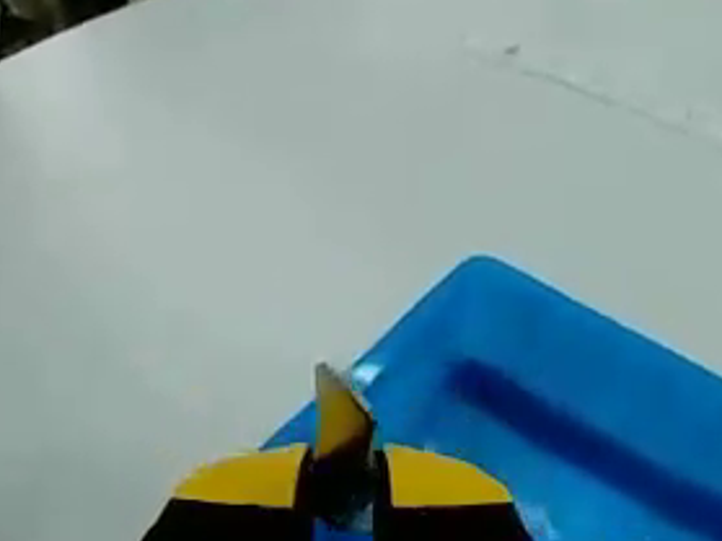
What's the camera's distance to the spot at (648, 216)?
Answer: 11.2 in
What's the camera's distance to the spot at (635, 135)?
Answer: 13.4 in
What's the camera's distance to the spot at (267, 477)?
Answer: 3.6 in
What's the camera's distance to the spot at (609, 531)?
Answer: 6.6 in
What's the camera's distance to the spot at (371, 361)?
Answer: 6.8 in
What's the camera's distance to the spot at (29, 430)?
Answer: 8.1 in
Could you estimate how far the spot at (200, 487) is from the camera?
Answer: 3.4 in
